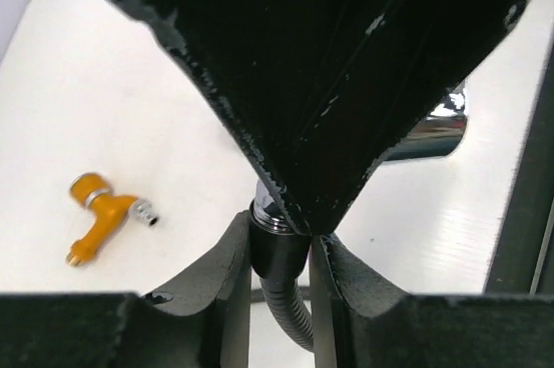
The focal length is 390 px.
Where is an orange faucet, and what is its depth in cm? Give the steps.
Location: (91, 191)
Endpoints: (78, 179), (110, 236)
Span in pixels = √((110 - 78)² + (236 - 179)²) = 65 px
Physical span ≈ 7.4 cm
Distance = focal length · physical span / span in pixels = 390 · 7.4 / 65 = 44.4 cm
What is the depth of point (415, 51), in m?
0.080
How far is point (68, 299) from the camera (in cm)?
3.4
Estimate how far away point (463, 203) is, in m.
0.346
